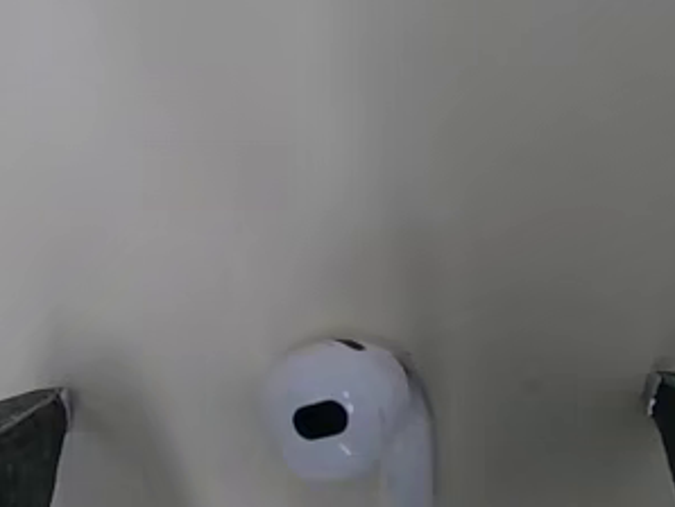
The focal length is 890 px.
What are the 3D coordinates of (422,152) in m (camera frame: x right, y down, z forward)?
(0.008, -0.010, 0.091)

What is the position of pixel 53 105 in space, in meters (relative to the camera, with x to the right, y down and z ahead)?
(-0.029, -0.015, 0.091)

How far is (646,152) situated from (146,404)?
61mm

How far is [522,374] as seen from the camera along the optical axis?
9.8 cm

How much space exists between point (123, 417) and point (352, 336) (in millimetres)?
29

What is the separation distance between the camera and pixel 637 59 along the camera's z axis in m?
0.089

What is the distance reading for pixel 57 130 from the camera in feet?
0.301

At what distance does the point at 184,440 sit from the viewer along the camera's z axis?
0.333 ft

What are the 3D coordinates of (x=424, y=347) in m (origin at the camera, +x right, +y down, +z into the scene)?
(0.009, 0.010, 0.097)

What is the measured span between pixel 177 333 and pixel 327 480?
24mm

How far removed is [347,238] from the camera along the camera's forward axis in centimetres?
9.4

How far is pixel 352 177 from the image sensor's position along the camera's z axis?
92 millimetres

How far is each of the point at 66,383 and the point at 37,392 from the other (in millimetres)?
14

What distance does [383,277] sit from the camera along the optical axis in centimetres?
9.5

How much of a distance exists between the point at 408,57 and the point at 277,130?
0.015 meters

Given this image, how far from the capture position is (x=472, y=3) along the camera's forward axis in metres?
0.088

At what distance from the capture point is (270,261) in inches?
3.73
